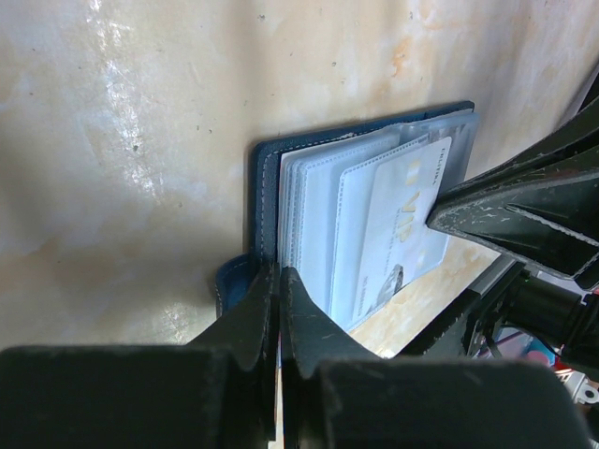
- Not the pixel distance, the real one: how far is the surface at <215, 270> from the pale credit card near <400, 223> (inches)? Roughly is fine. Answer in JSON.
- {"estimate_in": 4}
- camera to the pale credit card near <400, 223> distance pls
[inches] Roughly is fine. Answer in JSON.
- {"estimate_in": 8}
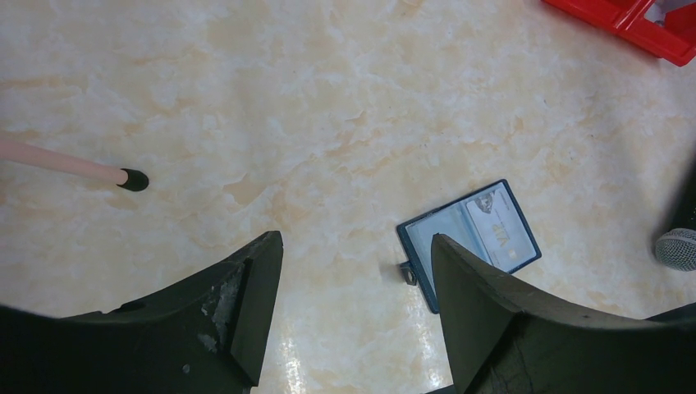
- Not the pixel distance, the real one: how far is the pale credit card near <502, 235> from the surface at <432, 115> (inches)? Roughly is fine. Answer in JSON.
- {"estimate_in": 6}
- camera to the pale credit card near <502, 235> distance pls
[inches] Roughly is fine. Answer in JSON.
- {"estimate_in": 16}
